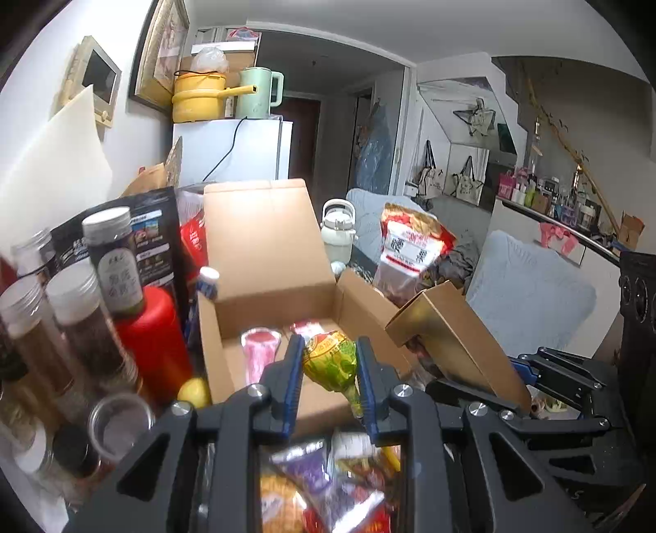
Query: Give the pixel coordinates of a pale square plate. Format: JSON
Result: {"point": null}
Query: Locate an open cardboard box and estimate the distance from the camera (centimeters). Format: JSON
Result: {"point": [263, 295], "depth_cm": 43}
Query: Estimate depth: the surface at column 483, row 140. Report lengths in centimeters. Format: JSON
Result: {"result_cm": 204}
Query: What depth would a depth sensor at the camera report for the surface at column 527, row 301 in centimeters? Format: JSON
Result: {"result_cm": 60}
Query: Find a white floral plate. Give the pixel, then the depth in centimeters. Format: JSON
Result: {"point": null, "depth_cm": null}
